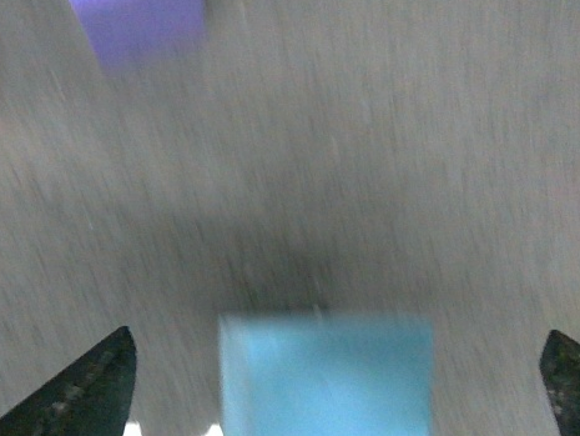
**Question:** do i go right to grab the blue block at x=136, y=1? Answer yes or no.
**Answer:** no

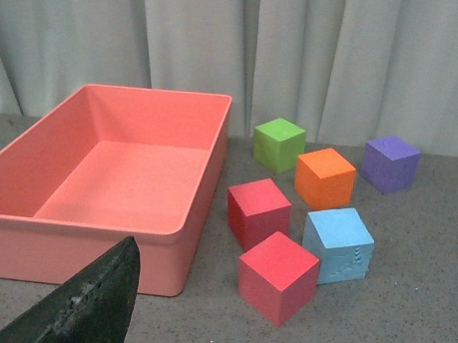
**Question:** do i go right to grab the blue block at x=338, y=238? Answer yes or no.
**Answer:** yes

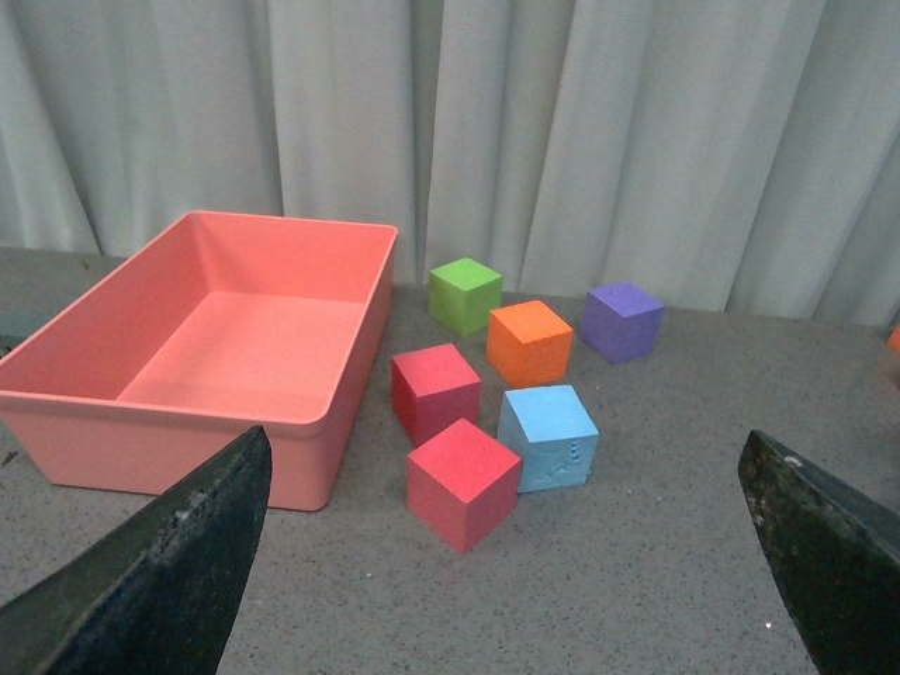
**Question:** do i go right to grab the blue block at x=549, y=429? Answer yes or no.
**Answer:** yes

